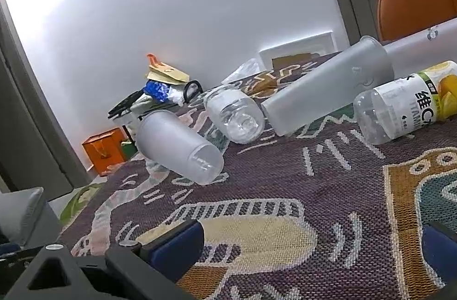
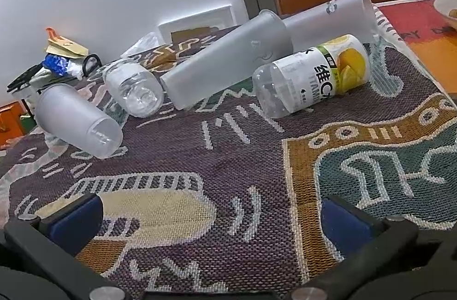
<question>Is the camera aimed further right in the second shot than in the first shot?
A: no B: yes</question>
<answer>B</answer>
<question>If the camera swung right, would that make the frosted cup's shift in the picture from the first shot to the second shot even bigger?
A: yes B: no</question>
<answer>A</answer>
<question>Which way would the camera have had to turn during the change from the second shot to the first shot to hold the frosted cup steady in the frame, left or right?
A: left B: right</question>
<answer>B</answer>
